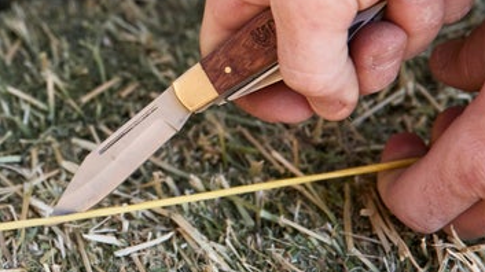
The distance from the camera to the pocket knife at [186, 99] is 494 millimetres.
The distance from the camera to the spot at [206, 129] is 536 millimetres.
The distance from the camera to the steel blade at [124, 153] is 494 millimetres.
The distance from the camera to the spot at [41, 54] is 564 millimetres.
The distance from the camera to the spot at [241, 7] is 495 millimetres.
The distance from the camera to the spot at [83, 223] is 503 millimetres.
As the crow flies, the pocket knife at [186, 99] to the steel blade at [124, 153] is 26 millimetres.
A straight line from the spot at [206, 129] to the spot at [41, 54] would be 69 millimetres long.
